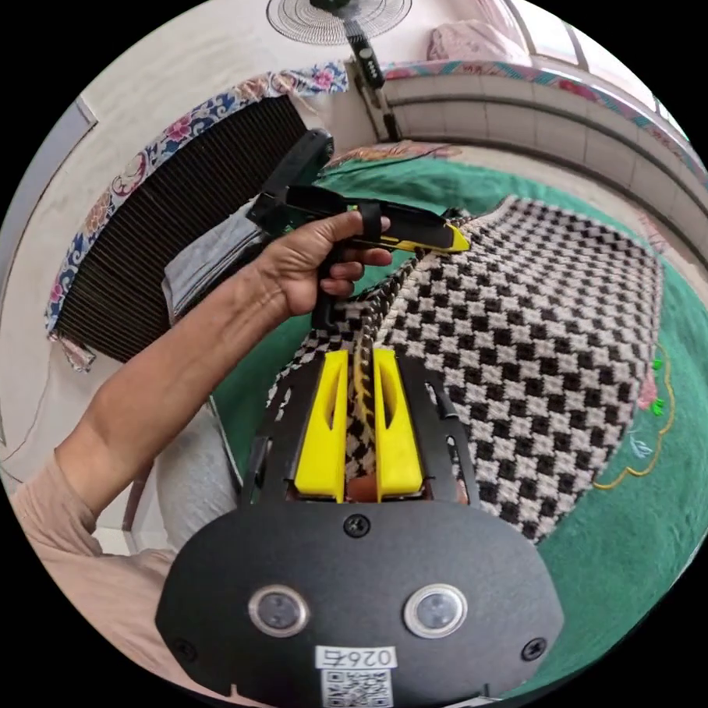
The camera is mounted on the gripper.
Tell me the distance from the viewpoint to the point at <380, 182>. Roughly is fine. 64 cm
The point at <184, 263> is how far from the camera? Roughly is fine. 68 cm
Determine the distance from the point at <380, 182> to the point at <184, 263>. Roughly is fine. 80 cm
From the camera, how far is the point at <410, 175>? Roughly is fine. 61 cm
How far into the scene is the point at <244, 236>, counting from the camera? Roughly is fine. 68 cm
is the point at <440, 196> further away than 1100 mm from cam no
